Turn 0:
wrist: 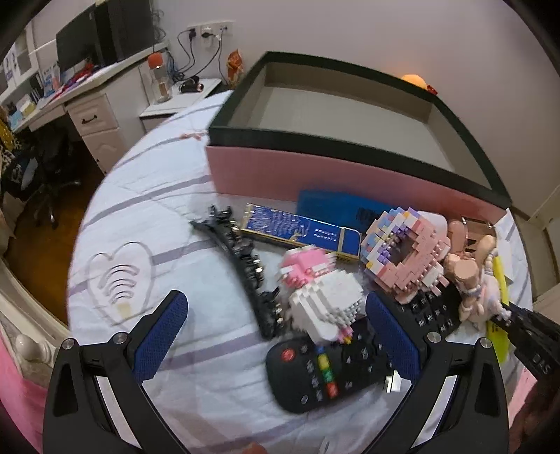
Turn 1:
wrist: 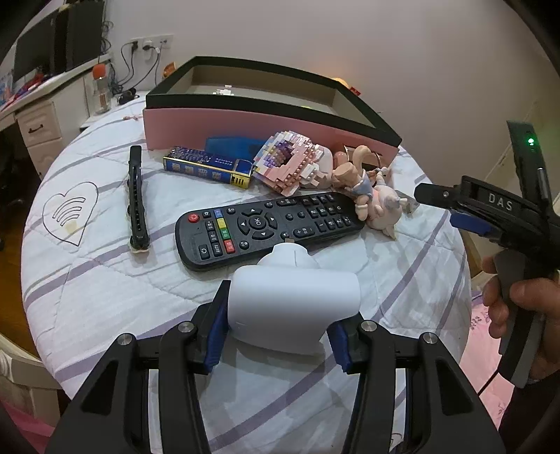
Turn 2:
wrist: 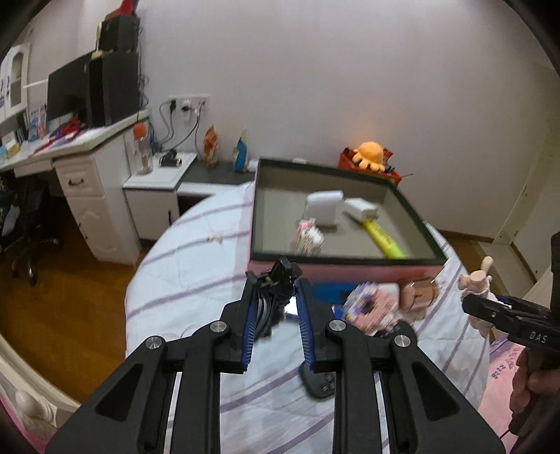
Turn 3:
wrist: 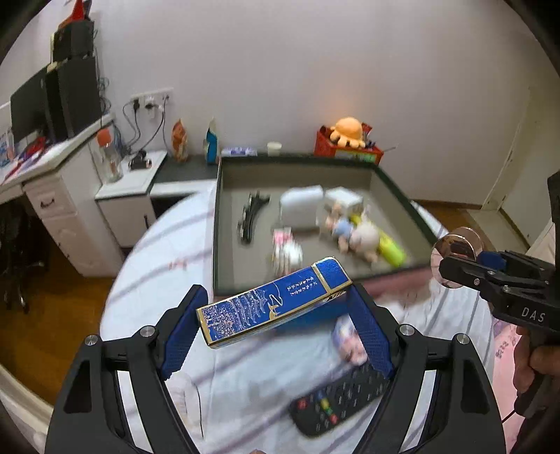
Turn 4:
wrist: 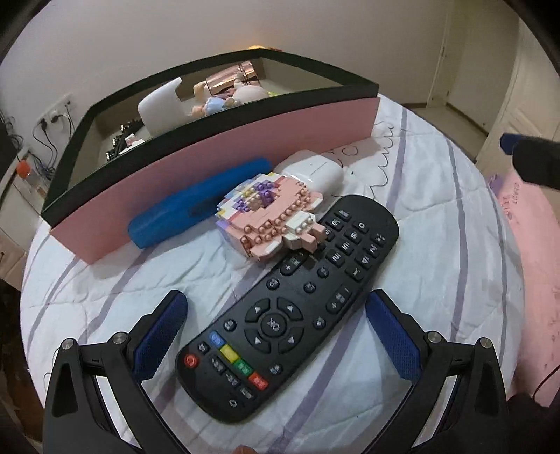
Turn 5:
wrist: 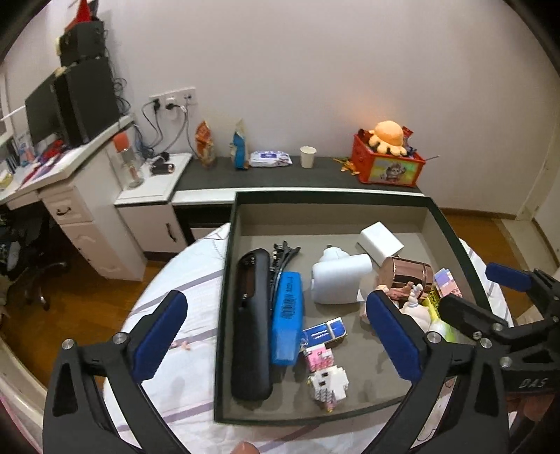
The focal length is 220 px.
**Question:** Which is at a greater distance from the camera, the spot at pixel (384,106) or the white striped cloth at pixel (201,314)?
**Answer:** spot at pixel (384,106)

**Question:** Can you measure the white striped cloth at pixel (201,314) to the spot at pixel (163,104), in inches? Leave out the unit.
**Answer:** 40.9

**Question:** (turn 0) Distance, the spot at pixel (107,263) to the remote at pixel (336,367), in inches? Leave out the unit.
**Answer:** 6.6

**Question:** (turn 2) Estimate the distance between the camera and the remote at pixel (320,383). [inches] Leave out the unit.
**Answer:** 6.2

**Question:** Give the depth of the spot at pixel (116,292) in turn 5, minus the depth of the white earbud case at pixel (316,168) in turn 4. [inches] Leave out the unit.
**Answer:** 31.4

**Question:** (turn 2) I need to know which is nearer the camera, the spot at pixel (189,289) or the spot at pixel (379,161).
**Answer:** spot at pixel (189,289)

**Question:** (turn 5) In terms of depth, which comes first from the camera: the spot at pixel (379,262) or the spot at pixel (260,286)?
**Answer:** spot at pixel (260,286)

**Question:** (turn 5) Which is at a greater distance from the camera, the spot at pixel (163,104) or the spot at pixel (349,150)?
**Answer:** spot at pixel (349,150)

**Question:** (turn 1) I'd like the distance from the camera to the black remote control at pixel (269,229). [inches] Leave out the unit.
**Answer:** 5.7

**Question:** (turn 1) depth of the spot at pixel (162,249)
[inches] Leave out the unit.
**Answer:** 4.9

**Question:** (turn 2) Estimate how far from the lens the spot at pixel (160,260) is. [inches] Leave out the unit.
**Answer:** 9.8

